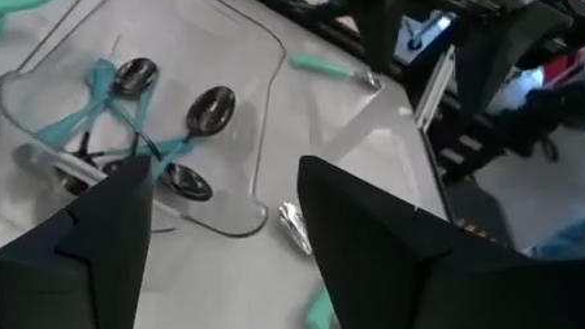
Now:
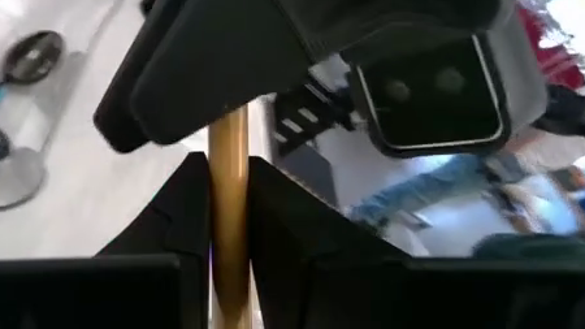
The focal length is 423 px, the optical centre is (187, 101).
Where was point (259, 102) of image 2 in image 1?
[418, 133]
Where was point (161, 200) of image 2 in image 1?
on the gripper
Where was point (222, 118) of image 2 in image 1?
moved
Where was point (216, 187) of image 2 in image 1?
moved
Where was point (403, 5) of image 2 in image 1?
moved
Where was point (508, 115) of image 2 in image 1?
moved
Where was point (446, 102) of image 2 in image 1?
moved
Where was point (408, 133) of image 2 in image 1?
moved
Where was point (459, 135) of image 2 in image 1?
moved
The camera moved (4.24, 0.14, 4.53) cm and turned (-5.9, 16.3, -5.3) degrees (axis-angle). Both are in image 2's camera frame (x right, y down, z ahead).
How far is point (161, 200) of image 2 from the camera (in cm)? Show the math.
Match in image 1: it moves with the camera, so can't triangulate
Depth ≈ 7.9 cm
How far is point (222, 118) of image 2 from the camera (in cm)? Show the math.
Match in image 1: it moved, so can't triangulate
Depth ≈ 8.8 cm
